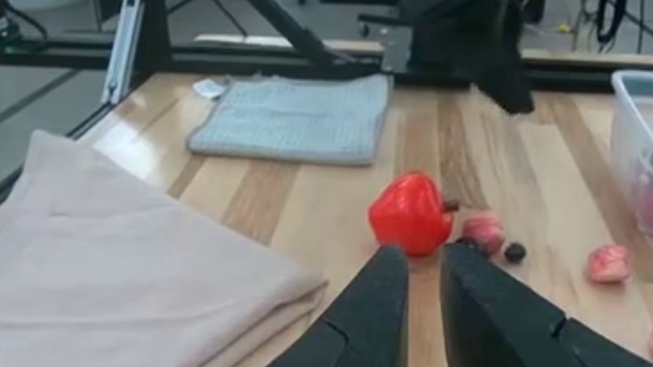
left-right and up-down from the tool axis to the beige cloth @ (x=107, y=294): left 17.7 cm; down 15.0 cm
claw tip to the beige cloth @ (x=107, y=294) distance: 32.0 cm
